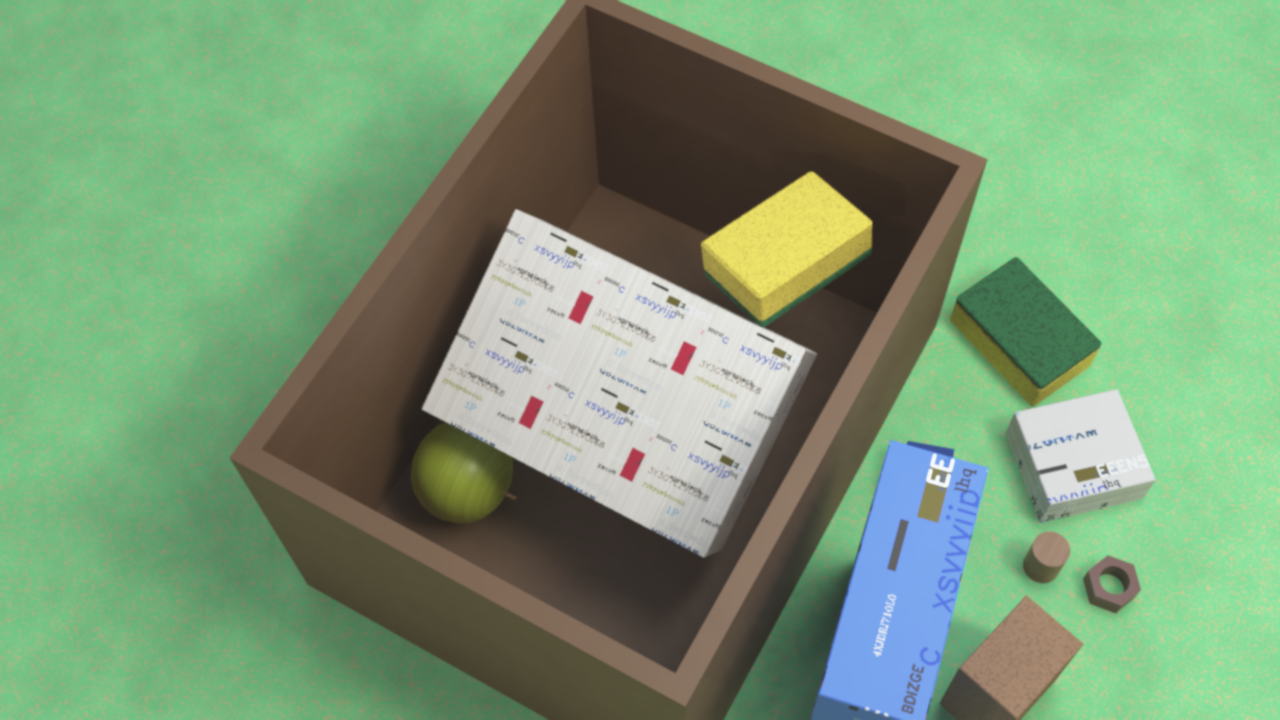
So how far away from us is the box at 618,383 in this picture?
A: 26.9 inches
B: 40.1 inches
B

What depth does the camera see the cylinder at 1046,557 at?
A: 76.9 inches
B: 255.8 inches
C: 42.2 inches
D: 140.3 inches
C

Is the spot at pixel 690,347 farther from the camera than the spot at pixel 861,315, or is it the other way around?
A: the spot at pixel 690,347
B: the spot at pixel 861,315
B

